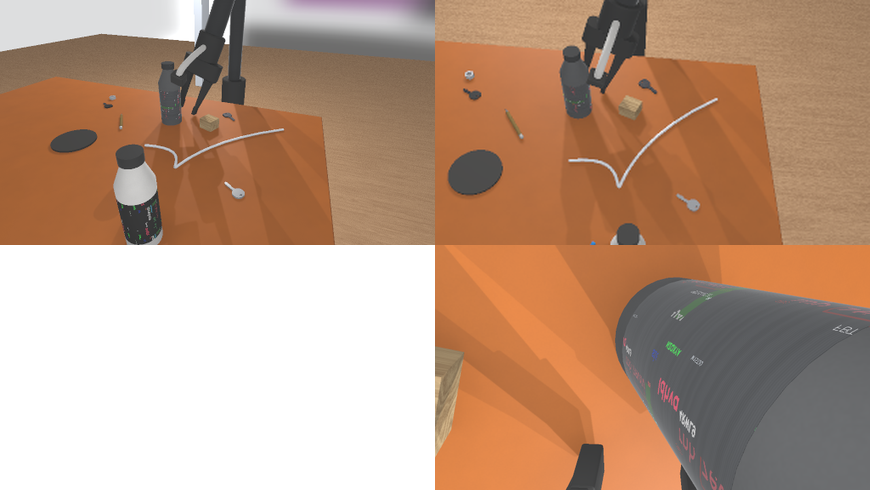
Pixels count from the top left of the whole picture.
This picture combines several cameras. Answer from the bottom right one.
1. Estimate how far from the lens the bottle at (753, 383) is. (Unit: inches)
1.8
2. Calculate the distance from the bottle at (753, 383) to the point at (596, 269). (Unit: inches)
3.5
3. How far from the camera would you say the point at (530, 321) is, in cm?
11.5
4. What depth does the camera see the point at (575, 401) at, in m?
0.131
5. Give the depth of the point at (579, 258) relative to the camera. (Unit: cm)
11.3
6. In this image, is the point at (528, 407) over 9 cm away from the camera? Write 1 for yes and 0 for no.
1
